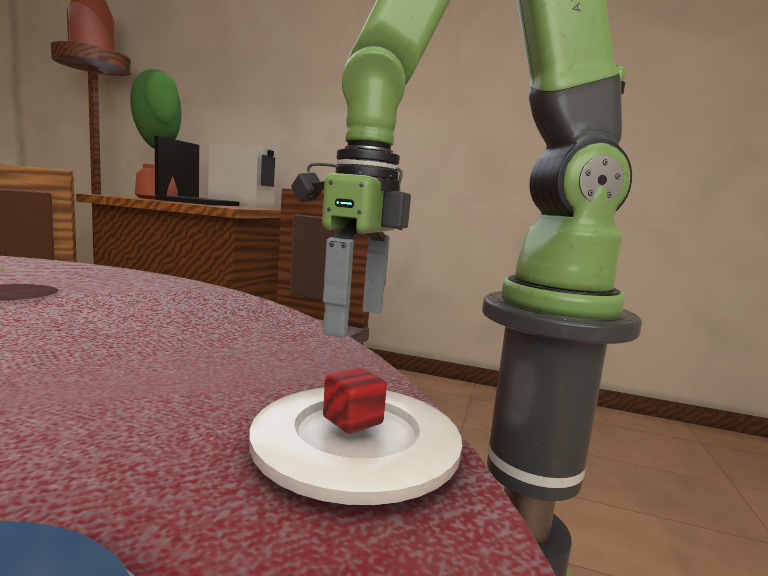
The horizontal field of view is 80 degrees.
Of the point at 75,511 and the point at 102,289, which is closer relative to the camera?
the point at 75,511

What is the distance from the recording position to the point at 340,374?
0.485 metres

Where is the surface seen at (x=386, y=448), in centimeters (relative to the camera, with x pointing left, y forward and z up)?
(-0.2, 45.7, -16.0)

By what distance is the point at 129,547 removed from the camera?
33.2 centimetres

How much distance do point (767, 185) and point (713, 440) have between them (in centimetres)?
131.0

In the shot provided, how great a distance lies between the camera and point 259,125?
305.3 cm

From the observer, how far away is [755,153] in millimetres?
2291

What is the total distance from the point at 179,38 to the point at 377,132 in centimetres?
340.1

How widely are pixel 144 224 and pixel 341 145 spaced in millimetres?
1259

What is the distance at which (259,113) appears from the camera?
3040 millimetres

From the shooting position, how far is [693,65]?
7.584 ft

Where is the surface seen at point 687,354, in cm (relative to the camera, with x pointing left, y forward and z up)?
(-166.0, 251.3, -36.4)

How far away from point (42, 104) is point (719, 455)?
195.96 inches

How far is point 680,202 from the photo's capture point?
7.927ft

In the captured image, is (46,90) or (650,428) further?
(46,90)

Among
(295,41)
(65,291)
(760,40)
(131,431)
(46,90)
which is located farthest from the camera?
(46,90)

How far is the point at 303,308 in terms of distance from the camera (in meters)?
2.072

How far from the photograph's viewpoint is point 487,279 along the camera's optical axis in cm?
276.7

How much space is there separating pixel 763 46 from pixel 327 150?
7.636 feet

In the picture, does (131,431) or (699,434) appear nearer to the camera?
(131,431)

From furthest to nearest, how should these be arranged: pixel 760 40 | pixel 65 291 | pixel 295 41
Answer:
pixel 295 41
pixel 760 40
pixel 65 291

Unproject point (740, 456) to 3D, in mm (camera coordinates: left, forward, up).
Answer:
(-1698, 2189, -803)

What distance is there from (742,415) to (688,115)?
63.23 inches
